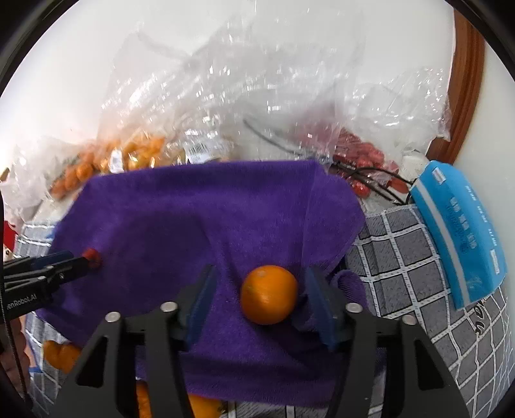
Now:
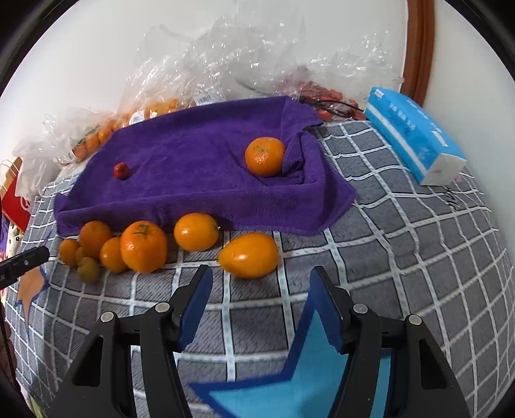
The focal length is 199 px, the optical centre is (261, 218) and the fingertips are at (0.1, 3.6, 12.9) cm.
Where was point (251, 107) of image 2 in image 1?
[263, 175]
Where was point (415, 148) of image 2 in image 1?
[467, 271]
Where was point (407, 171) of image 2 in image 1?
[448, 295]
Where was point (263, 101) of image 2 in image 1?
[282, 168]
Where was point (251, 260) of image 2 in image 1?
out of view
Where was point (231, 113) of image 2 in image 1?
[235, 180]
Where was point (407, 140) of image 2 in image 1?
[459, 256]
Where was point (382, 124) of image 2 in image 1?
[434, 220]
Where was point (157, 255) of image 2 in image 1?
out of view
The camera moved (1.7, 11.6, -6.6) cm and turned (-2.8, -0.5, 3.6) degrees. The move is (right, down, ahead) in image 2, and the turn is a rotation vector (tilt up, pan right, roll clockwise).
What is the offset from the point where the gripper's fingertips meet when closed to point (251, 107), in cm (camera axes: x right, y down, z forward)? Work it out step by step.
Same point in image 1: (263, 175)
Lens distortion: too large to triangulate
Estimated depth ≈ 26.9 cm
Right of the camera ≈ -1.6 cm
Down from the camera ≈ -17.0 cm
Offset = (right, down, depth) - fingertips = (-1.6, -17.0, 26.9) - (0.1, 3.6, 12.9) = (-1.7, -20.6, 14.0) cm
Between the fingers? no
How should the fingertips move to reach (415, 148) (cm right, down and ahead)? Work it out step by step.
Same point in image 1: (467, 271)
Lens distortion: too large to triangulate
Estimated depth ≈ 17.0 cm
Right of the camera ≈ 18.1 cm
Down from the camera ≈ -8.3 cm
Offset = (right, down, depth) - fingertips = (18.1, -8.3, 17.0) - (0.1, 3.6, 12.9) = (18.0, -11.9, 4.1) cm
Between the fingers? no
